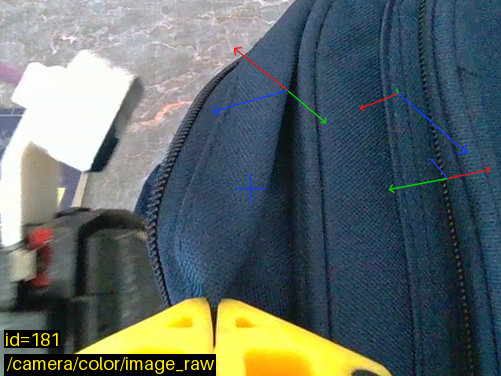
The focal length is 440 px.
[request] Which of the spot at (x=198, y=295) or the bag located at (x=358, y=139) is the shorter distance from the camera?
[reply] The spot at (x=198, y=295) is nearer the lens.
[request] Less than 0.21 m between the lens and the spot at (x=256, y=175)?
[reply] Yes
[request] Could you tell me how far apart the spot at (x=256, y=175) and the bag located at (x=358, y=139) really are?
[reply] My estimate is 0.030 m.
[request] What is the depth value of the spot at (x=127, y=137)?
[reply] Estimated at 0.418 m.
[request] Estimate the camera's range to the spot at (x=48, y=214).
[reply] Somewhere near 0.169 m.
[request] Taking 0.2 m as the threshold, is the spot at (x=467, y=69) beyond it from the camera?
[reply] No
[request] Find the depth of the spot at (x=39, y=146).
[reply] Roughly 0.156 m from the viewpoint.
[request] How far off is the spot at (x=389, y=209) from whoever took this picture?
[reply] 0.112 m from the camera.
